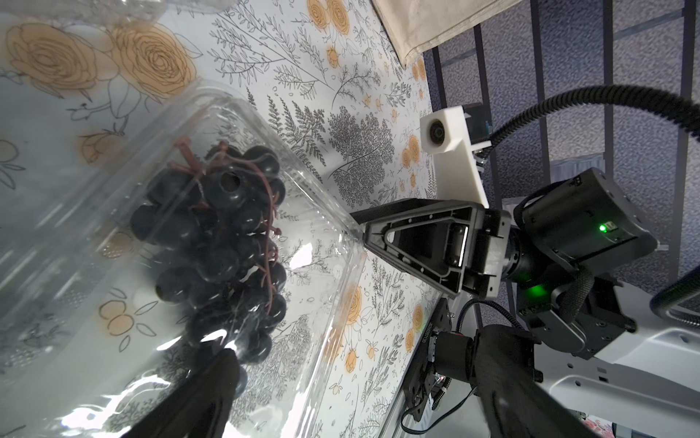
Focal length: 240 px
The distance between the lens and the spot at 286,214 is 8.1 in.
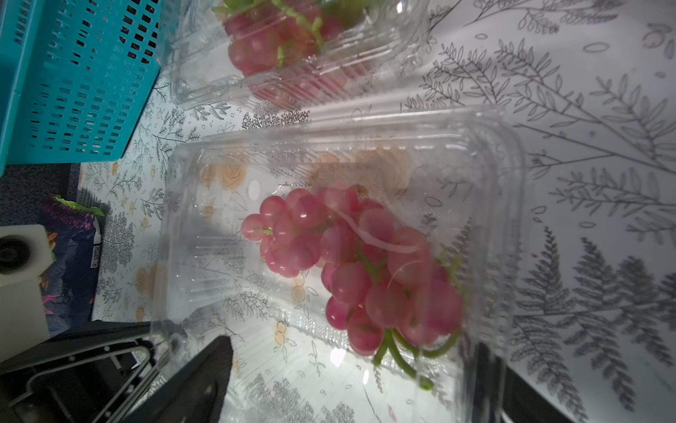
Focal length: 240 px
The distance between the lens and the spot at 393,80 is 5.8 in.
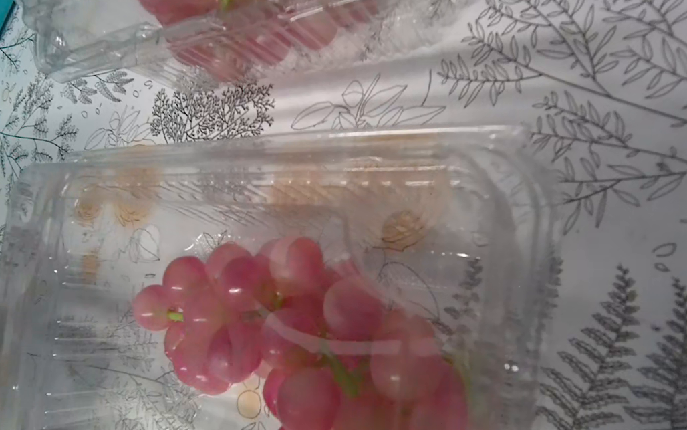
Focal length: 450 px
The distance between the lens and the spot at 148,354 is 8.3 in.
